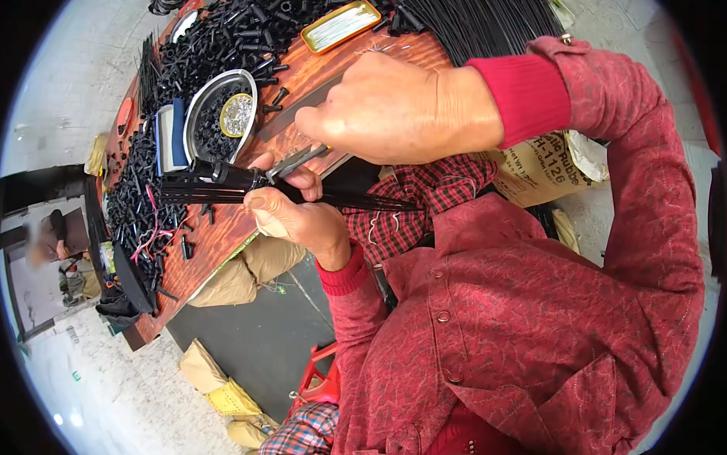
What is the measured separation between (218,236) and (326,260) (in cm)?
36.0

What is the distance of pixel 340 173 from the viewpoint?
61.4cm

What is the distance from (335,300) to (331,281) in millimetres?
41

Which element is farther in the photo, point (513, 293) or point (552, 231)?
point (552, 231)

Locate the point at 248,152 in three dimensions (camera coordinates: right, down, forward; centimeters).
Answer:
(-22.5, -14.5, 41.1)

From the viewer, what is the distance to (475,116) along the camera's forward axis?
115mm

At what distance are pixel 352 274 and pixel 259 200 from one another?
149 millimetres

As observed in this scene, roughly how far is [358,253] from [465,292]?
139 millimetres

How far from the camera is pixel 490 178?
0.475 m

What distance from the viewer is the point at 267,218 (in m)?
0.215

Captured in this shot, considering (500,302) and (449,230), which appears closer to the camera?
(500,302)

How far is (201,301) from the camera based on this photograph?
829 mm

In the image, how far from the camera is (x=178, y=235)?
507 millimetres

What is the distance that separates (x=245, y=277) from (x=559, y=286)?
1.035 metres

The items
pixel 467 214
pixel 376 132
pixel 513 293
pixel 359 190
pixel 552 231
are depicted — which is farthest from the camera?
pixel 552 231

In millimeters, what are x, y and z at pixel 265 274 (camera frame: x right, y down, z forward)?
(-475, 230, 1082)

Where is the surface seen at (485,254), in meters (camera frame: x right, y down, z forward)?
(0.139, 0.031, 0.246)

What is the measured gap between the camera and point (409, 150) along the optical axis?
141 millimetres

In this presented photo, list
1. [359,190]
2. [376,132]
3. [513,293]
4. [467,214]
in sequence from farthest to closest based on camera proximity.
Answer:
[359,190], [467,214], [513,293], [376,132]

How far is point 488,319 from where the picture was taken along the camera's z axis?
0.589ft

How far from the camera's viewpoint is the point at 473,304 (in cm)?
20.2

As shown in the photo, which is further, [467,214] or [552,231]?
[552,231]

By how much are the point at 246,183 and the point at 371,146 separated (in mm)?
110
